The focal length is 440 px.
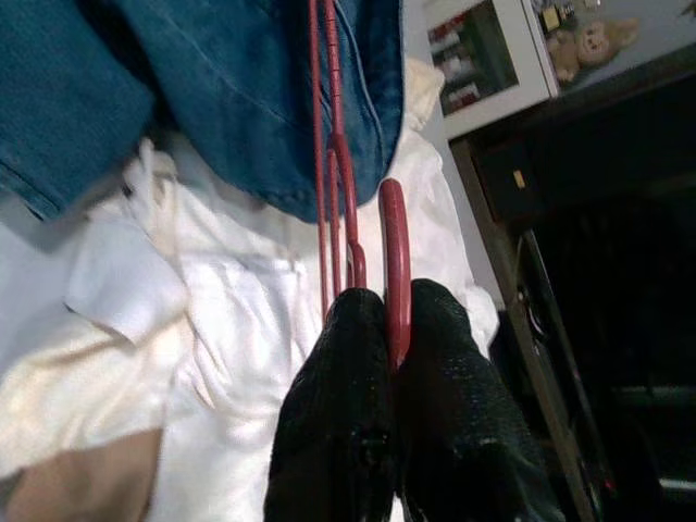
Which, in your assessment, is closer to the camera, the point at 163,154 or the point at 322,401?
the point at 322,401

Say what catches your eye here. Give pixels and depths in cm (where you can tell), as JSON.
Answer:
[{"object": "blue denim garment", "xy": [219, 88], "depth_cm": 23.5}, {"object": "dark cabinet", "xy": [587, 273]}, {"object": "red hanger", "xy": [394, 262]}]

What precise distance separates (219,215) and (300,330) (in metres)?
0.104

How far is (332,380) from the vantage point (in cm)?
6.5

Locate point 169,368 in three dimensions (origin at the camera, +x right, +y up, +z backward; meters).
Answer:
(-0.097, -0.061, -0.236)

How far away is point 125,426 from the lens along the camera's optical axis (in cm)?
21.7

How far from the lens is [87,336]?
7.87 inches

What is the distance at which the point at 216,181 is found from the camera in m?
0.302

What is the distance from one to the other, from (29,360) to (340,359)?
19.2 cm

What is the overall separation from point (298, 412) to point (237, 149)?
0.218 m

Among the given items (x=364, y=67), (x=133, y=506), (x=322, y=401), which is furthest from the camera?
(x=364, y=67)

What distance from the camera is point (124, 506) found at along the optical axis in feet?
0.697

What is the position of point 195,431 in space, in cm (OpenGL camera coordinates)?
(-8.5, -9.7, -24.2)

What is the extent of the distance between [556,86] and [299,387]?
55.73 inches

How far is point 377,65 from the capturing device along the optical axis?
0.263m

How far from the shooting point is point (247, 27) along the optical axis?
0.755 ft

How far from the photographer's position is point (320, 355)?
7.1 centimetres

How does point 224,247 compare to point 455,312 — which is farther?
point 224,247
